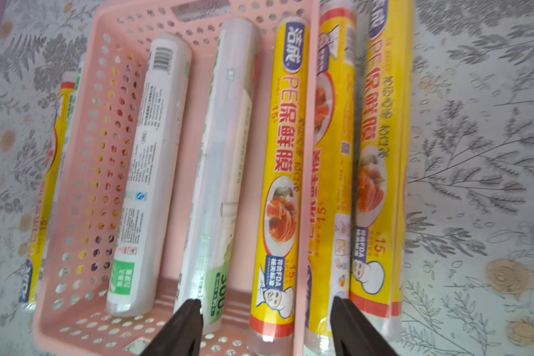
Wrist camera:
tool-frame planar gripper move to the pink basket at column 98, row 339:
Left 15.8 cm, down 12.6 cm
camera-to-pink basket at column 98, row 339 distance:
21.1 cm
